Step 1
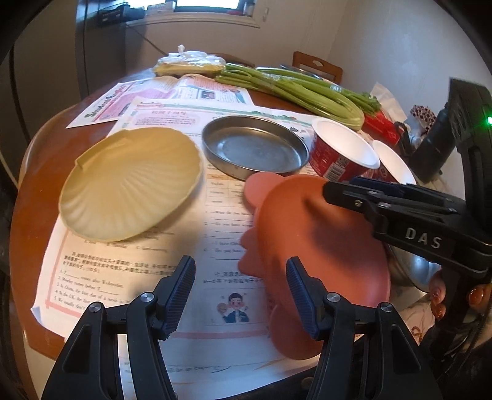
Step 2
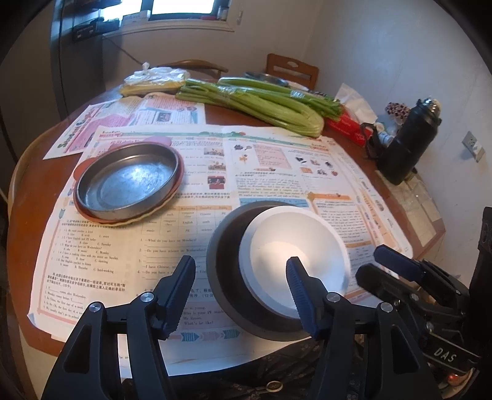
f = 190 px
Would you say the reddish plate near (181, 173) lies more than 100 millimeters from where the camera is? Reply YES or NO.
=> YES
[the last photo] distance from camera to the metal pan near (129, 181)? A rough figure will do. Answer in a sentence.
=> The estimated depth of the metal pan near (129, 181) from the camera is 215 millimeters.
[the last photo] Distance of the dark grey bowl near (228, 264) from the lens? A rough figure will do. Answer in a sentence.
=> Looking through the camera, the dark grey bowl near (228, 264) is about 155 millimeters away.
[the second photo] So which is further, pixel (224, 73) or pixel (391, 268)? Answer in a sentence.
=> Of pixel (224, 73) and pixel (391, 268), the one with the larger depth is pixel (224, 73).
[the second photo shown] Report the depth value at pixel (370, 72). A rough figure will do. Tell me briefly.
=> The camera is separated from pixel (370, 72) by 670 millimeters.
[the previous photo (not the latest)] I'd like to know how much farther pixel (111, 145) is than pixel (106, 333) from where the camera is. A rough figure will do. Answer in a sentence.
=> The distance from the camera to pixel (111, 145) minus the distance to pixel (106, 333) comes out to 125 millimeters.
